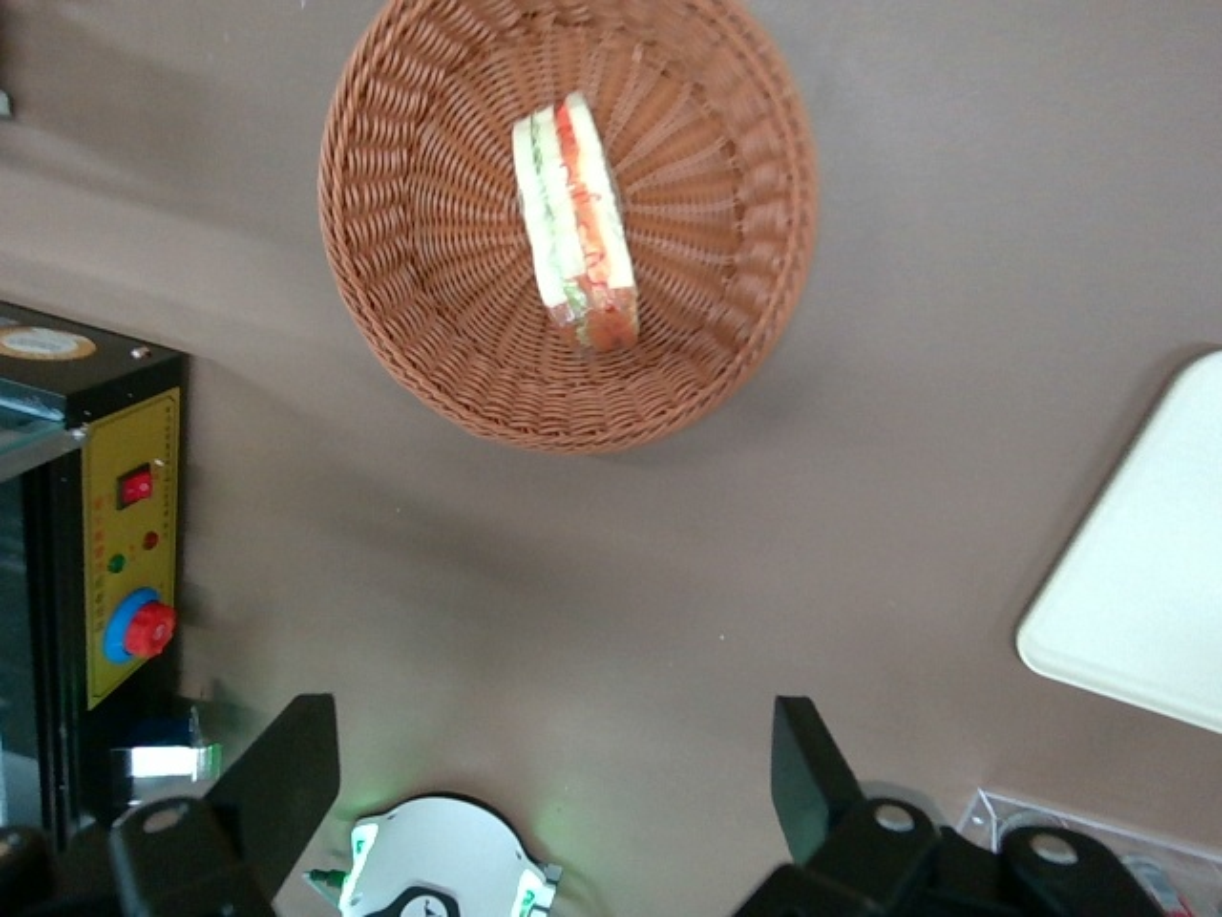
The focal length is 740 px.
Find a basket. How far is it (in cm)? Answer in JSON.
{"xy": [422, 344], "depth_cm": 48.8}
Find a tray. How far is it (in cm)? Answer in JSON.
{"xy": [1146, 574], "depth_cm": 53.5}
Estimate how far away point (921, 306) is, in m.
0.483
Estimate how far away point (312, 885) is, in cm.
70.9
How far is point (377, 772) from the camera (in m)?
0.679
